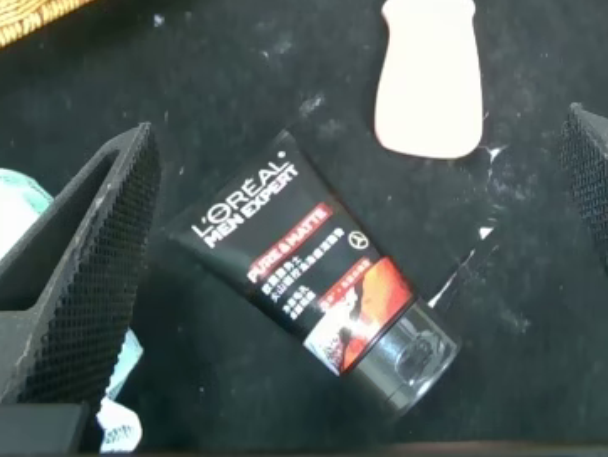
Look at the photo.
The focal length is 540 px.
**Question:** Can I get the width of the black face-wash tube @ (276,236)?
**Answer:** About 0.051 m across.

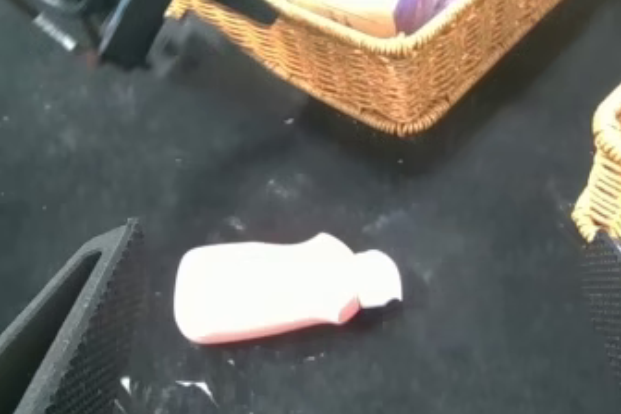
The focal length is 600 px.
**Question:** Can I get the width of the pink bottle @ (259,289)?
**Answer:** About 0.046 m across.

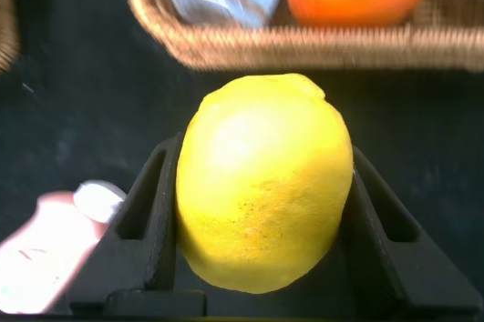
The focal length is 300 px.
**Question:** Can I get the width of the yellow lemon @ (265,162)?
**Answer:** About 0.057 m across.

